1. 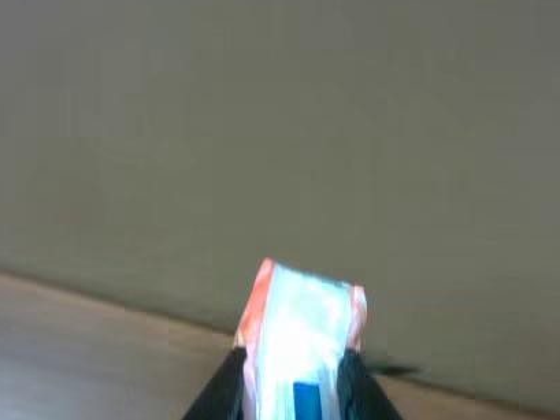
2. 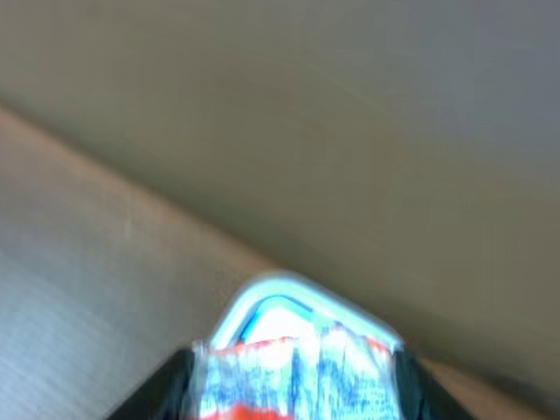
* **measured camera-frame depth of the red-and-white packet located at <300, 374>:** 7.7 centimetres
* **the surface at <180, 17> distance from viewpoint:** 24.5 centimetres
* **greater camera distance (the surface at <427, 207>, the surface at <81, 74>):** the surface at <81, 74>
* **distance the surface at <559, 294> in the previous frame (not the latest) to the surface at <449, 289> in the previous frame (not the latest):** 10.0 centimetres
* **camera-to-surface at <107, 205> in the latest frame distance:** 34.3 centimetres
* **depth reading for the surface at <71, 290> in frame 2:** 29.5 centimetres
